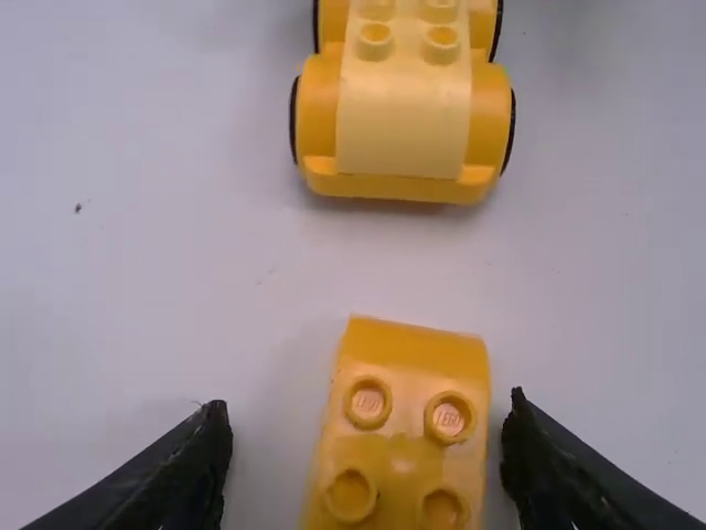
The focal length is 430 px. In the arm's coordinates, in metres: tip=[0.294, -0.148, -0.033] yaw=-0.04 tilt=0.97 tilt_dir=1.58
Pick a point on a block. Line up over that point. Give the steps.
Block: at (406, 470)
Going straight down, the gripper lands at: (364, 425)
Error right in the picture ≈ 0.008 m
Error up in the picture ≈ -0.011 m
Picture right, in the arm's axes = (cos(yaw), sin(yaw)) = (cos(-0.04), sin(-0.04)) = (0.999, -0.040)
Picture up, in the arm's axes = (-sin(yaw), cos(yaw)) = (0.040, 0.999)
Move = error right × picture right + error up × picture up = 0.008 × (0.999, -0.040) + (-0.011) × (0.040, 0.999) = (0.008, -0.011) m
Goal = tip + move = (0.294, -0.148) + (0.008, -0.011) = (0.302, -0.159) m
Length of the move = √(0.008² + (-0.011)²) = 0.014 m
Already lined up (within 0.02 m)? 0.014 < 0.02, so yes
